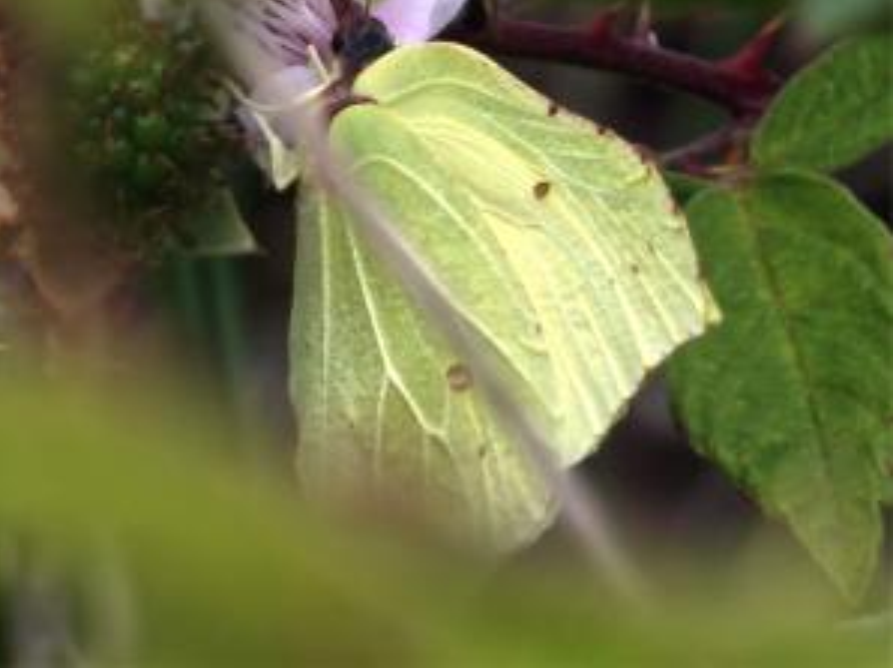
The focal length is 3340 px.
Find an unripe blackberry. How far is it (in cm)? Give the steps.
Pixel: (148, 130)
Edges: (148, 22), (151, 253)
Size in the image = √((151 − 148)² + (253 − 22)²) = 231 px
True size ≈ 1.5 cm
Distance = focal length × true size ÷ size in the image = 3340 × 1.5 ÷ 231 = 21.7 cm
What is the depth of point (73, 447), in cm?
10.6
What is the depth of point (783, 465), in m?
0.223
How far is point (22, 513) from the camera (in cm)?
10.7
